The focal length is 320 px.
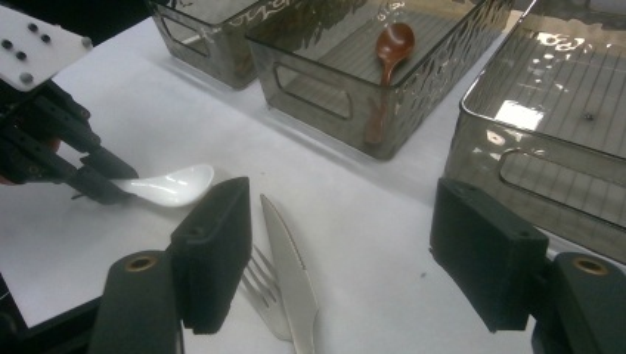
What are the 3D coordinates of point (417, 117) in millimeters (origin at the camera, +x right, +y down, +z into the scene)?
(88, -51, 272)

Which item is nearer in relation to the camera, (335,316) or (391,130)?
(335,316)

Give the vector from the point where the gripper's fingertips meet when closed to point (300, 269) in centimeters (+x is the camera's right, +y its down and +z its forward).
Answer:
(-1.7, 5.3, 9.4)

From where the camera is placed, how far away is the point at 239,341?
200mm

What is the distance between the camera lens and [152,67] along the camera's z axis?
0.42 m

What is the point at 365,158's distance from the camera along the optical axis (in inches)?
10.90

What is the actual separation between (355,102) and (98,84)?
1.160 ft

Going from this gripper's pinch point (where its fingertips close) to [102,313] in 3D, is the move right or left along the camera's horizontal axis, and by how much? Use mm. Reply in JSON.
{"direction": "left", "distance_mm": 44}

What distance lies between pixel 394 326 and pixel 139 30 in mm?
533

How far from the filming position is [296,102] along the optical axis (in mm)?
296

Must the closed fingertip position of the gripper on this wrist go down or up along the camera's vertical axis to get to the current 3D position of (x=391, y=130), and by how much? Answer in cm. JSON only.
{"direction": "up", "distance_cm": 4.2}

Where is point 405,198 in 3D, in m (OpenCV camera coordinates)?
(0.071, 0.016, 0.248)

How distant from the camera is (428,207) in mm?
240

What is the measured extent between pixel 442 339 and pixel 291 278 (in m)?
0.10

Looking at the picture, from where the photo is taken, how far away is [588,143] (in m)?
0.26

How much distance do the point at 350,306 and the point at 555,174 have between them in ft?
0.60

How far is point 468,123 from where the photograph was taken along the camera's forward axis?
194 mm

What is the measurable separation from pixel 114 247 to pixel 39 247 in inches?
2.74

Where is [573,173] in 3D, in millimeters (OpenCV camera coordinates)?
(197, -3, 240)

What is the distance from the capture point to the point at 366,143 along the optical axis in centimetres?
26.7

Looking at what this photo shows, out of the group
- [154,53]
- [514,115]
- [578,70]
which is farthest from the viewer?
[154,53]

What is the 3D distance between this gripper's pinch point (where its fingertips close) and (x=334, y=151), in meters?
0.18

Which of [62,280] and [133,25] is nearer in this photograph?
[62,280]

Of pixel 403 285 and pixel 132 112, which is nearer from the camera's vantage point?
pixel 403 285

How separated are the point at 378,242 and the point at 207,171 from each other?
15.1cm

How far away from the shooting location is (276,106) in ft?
1.07

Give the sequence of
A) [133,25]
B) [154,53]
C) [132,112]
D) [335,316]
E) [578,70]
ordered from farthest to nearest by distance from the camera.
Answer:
1. [133,25]
2. [154,53]
3. [132,112]
4. [578,70]
5. [335,316]
